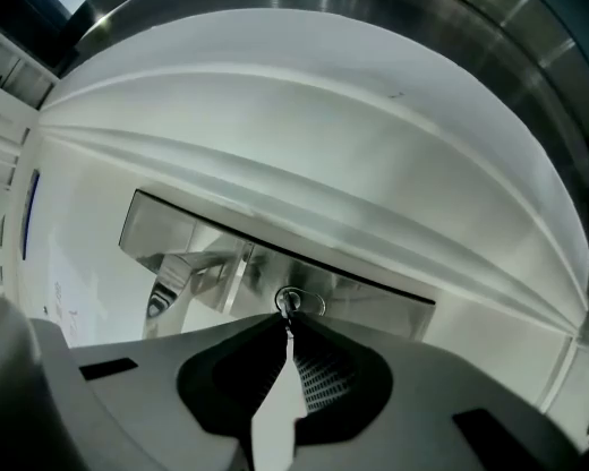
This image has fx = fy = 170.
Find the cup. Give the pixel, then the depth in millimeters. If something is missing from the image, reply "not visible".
not visible
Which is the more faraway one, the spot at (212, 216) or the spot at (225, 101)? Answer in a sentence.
Looking at the spot at (212, 216) and the spot at (225, 101), the one further back is the spot at (212, 216).
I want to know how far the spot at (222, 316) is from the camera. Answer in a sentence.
The estimated depth of the spot at (222, 316) from the camera is 140 mm.
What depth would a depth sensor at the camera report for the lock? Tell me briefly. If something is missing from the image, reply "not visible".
The camera is separated from the lock by 131 mm.
